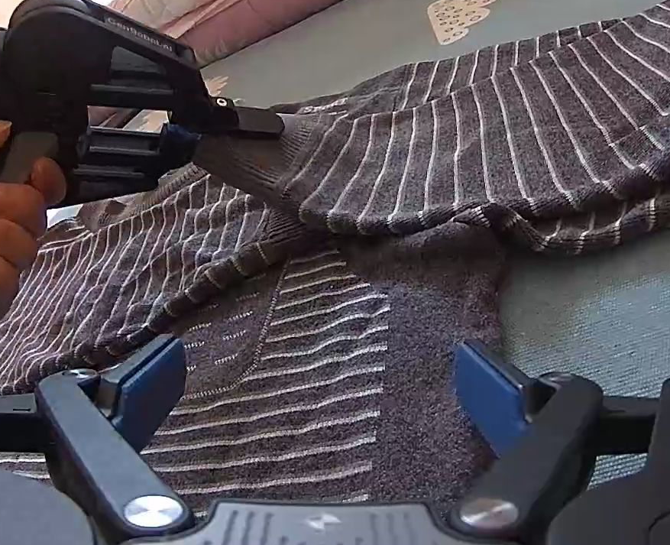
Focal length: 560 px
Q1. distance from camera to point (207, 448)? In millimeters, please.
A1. 211

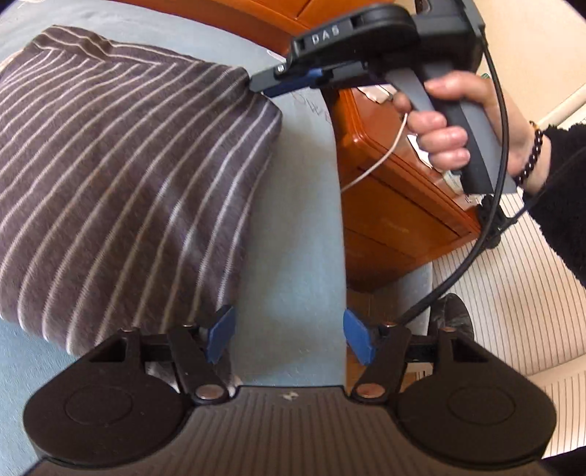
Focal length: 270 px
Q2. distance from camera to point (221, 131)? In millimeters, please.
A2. 182

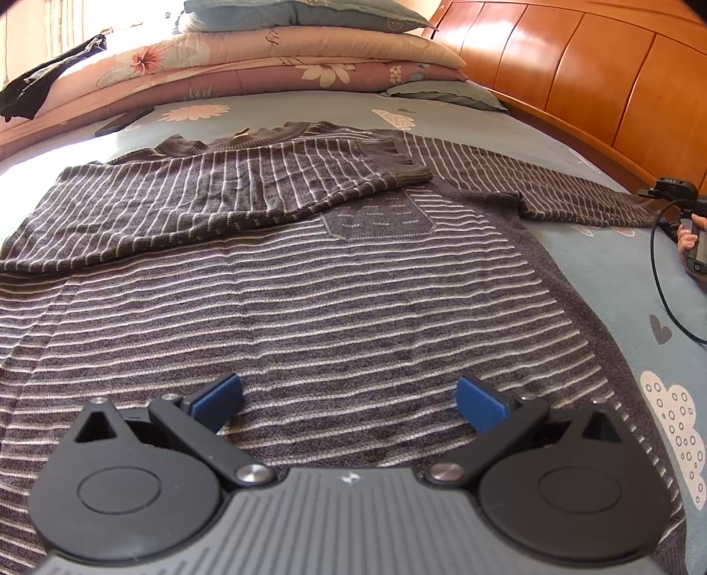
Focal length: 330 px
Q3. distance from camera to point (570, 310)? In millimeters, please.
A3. 207

